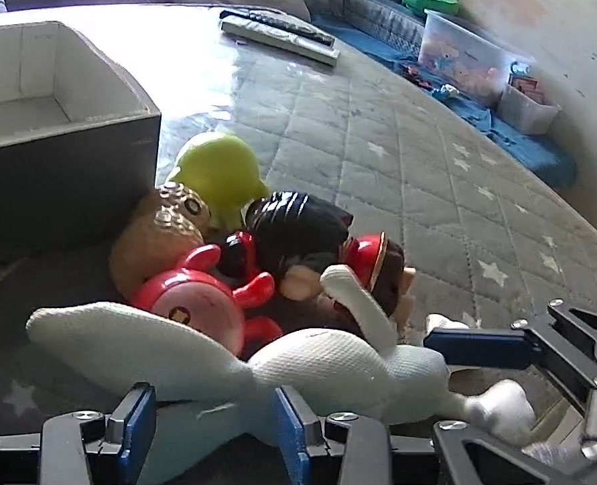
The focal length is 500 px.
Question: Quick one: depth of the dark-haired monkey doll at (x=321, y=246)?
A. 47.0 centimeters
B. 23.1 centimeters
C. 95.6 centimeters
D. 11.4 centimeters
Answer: B

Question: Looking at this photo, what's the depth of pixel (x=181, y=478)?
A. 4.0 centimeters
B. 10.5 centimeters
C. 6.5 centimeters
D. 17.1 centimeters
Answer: D

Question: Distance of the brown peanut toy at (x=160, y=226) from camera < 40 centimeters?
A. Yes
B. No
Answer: A

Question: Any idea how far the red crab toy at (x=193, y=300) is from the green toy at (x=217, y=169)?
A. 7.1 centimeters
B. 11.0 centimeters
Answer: B

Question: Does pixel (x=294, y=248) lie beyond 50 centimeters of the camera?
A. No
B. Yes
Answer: A

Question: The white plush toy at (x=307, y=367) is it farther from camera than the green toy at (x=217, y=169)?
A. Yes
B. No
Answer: B

